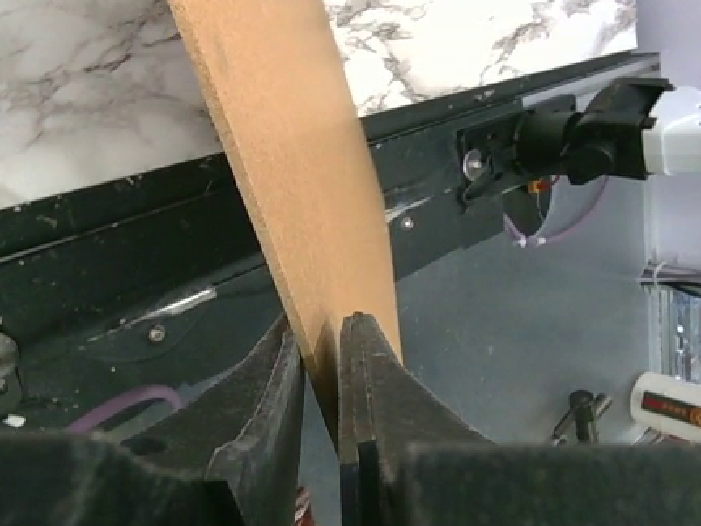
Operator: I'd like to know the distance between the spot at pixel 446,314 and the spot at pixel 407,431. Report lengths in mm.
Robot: 545
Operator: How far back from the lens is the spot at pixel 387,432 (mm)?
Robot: 78
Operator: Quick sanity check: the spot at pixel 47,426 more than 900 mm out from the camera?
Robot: nope
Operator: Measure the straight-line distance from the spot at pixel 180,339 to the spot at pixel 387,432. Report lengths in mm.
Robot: 380
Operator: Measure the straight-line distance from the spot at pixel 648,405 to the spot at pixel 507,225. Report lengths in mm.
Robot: 409
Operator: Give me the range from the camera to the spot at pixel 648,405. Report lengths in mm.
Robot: 879
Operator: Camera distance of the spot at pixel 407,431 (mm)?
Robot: 79
